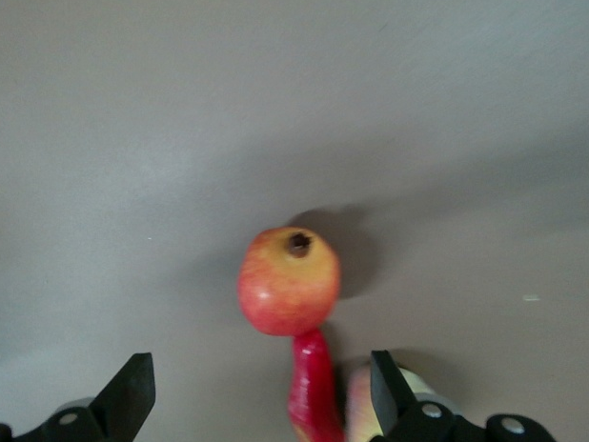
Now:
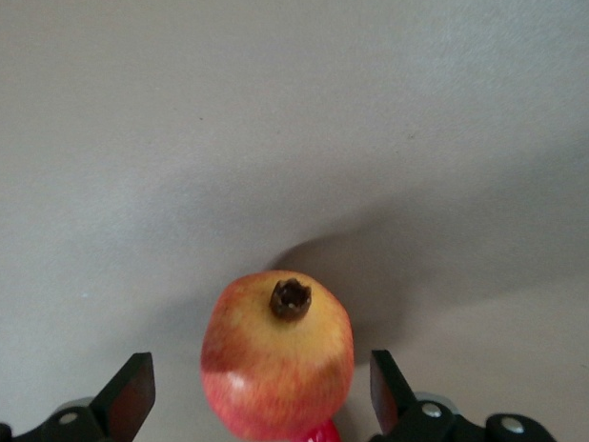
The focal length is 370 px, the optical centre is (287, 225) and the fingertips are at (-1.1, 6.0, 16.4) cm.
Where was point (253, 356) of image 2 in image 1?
[273, 277]
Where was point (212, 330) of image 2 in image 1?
[247, 260]
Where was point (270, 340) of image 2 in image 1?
[284, 268]
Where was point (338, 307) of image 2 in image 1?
[331, 252]
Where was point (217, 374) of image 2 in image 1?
[250, 287]
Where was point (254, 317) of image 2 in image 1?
[275, 254]
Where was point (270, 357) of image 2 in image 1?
[284, 278]
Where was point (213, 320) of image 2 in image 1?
[249, 255]
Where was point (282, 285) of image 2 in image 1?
[294, 235]
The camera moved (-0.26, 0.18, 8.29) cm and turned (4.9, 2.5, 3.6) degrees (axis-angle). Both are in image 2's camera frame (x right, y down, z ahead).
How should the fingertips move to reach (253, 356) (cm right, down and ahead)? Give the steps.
Same point in image 1: (273, 277)
Lens distortion: small
Without the rotation = (273, 277) rotated by (-4.9, -2.5, -3.6) degrees = (261, 311)
Shift in y = 311 - 356 = -45 px
Pixels from centre = 311 - 225 = 86 px
Depth = (focal length * move down - pixels from centre * move ahead) / shift = (370 * 0.18 - 86 * 8.29) / (-45) = (66.6 - 712.94) / (-45) = -646.34 / (-45) = 14.4 cm
Right of the camera = (x - centre x) * depth / focal length = (253 - 287) * 14.4 / 370 = -1.3 cm
Down from the camera = (y - centre y) * depth / focal length = (356 - 225) * 14.4 / 370 = 5.1 cm
Offset = (right, down, depth) - fingertips = (-1.3, 5.1, 14.4) - (-1.1, 6.0, 16.4) = (-0.2, -0.9, -2.0) cm
Between the fingers? maybe
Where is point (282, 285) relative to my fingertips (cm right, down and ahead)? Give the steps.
Same point in image 1: (294, 235)
Lens distortion: small
Without the rotation = (294, 235) rotated by (-4.9, -2.5, -3.6) degrees = (279, 267)
Shift in y = 267 - 285 = -18 px
Pixels from centre = 267 - 225 = 42 px
Depth = (focal length * move down - pixels from centre * move ahead) / shift = (370 * 0.18 - 42 * 8.29) / (-18) = (66.6 - 348.18) / (-18) = -281.58 / (-18) = 15.6 cm
Right of the camera = (x - centre x) * depth / focal length = (282 - 287) * 15.6 / 370 = -0.2 cm
Down from the camera = (y - centre y) * depth / focal length = (285 - 225) * 15.6 / 370 = 2.5 cm
Offset = (right, down, depth) - fingertips = (-0.2, 2.5, 15.6) - (-1.1, 6.0, 16.4) = (0.9, -3.5, -0.8) cm
Between the fingers? no
